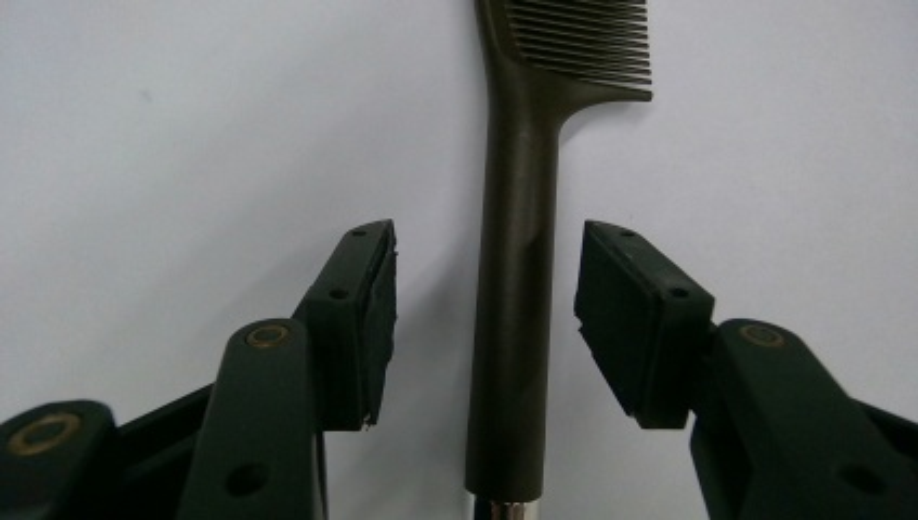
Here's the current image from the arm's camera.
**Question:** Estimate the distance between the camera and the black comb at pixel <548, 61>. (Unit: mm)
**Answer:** 124 mm from the camera.

